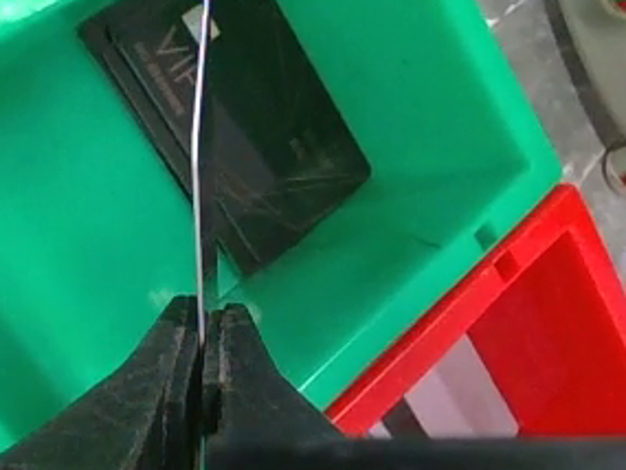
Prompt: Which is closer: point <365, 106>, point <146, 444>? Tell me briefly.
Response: Pretty sure it's point <146, 444>.

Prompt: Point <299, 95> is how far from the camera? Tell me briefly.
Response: I'd say 28.4 centimetres.

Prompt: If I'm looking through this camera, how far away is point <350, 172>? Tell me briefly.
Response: 29.6 centimetres.

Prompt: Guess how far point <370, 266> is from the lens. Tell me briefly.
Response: Its depth is about 24.3 centimetres.

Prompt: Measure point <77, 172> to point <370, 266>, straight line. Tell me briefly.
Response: Just about 9.0 centimetres.

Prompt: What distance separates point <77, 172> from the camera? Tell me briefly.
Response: Approximately 25.3 centimetres.

